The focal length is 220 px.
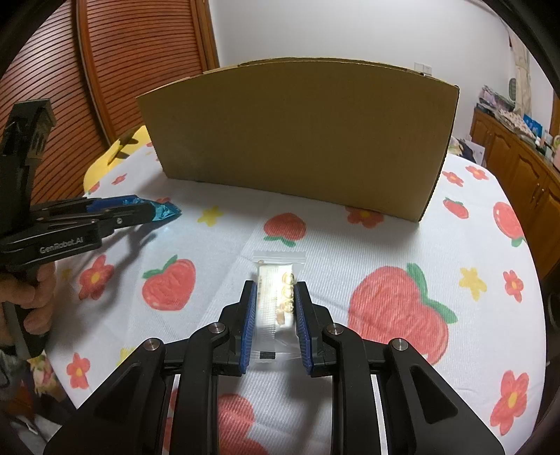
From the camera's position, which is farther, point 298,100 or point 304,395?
point 298,100

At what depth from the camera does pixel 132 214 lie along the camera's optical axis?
0.483 feet

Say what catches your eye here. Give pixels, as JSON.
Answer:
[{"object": "clear-wrapped snack", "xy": [277, 298]}]

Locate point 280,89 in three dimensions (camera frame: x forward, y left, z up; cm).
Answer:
(12.7, -0.4, 9.9)

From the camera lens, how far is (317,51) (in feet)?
4.44

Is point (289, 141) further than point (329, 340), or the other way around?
point (289, 141)

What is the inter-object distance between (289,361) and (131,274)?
5.73 inches

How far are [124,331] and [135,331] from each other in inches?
0.49

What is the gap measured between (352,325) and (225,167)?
17.9 cm

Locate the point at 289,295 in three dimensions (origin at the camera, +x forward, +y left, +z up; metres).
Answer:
(0.111, -0.008, -0.034)

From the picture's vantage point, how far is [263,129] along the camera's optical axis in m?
0.16

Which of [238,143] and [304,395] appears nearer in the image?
[304,395]

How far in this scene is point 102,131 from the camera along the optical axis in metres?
0.56

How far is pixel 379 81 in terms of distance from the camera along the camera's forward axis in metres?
0.10

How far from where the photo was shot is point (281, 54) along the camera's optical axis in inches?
57.81

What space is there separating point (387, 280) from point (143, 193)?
290 mm

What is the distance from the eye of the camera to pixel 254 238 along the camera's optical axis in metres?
0.17

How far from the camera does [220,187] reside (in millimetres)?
226
